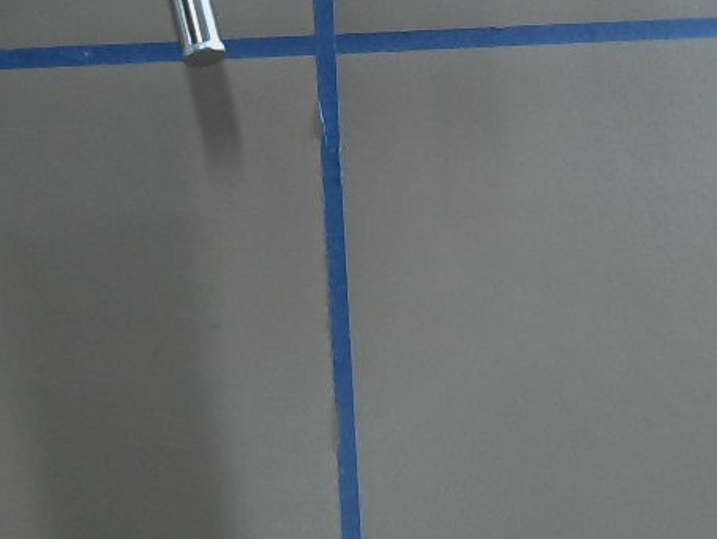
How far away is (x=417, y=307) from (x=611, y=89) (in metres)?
0.150

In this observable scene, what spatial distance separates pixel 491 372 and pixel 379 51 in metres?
0.173

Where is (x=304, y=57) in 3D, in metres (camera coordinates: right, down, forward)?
(-0.027, -0.106, 0.363)

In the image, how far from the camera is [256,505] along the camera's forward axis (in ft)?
1.227

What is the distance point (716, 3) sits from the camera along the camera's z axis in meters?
0.374

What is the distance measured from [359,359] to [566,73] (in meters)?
0.180

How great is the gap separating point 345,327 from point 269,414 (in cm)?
5.8

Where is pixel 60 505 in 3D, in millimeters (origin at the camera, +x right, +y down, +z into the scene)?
(-149, 117, 368)

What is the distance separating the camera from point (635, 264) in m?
0.378

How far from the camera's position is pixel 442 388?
0.376 metres

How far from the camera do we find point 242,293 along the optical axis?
1.206 ft

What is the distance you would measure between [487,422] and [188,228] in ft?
0.593

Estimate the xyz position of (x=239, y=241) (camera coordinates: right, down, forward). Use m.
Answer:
(-0.060, -0.014, 0.366)

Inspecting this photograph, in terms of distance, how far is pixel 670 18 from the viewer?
373mm

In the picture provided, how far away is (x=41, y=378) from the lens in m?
0.364

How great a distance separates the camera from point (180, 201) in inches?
14.30

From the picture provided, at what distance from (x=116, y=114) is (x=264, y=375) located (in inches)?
5.90

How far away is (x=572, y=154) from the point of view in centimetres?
37.3
